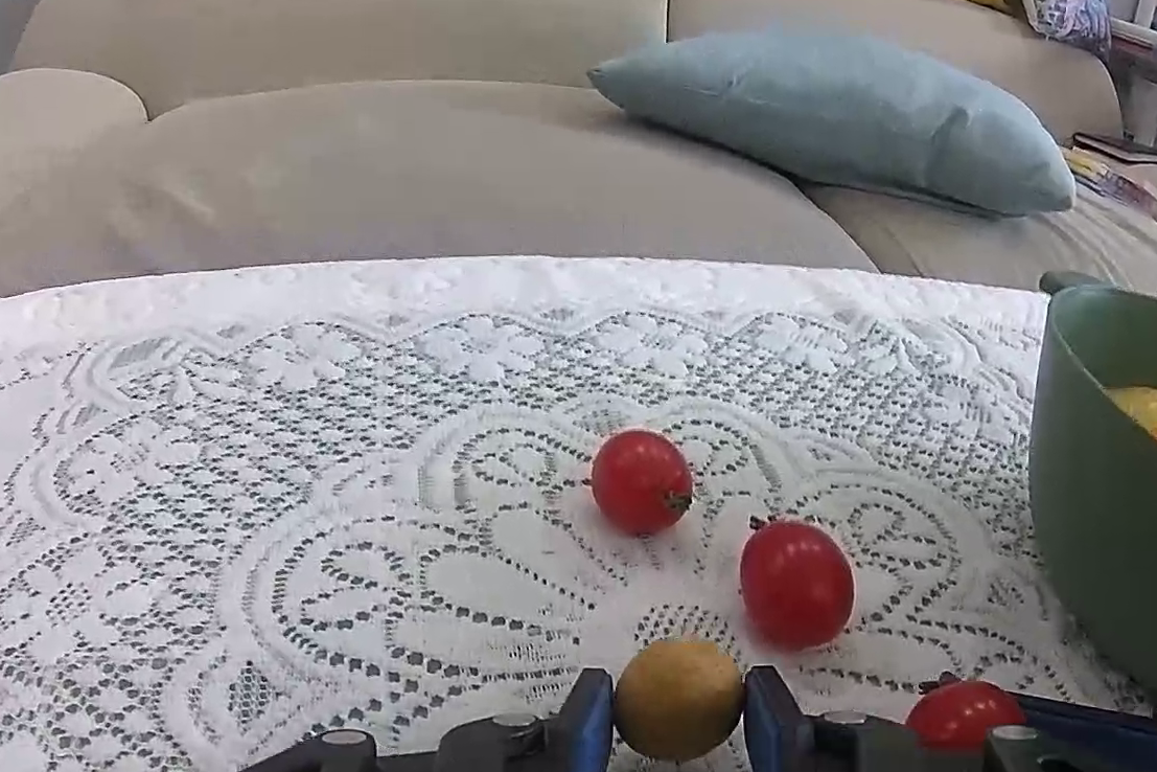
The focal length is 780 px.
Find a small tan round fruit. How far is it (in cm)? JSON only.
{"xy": [679, 691], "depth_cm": 14.5}
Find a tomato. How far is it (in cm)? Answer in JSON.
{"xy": [795, 574], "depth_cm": 19.7}
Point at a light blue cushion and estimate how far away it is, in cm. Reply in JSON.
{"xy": [853, 111], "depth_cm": 60.9}
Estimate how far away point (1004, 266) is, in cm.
59.9
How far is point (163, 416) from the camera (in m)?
0.24
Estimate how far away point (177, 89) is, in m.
0.78
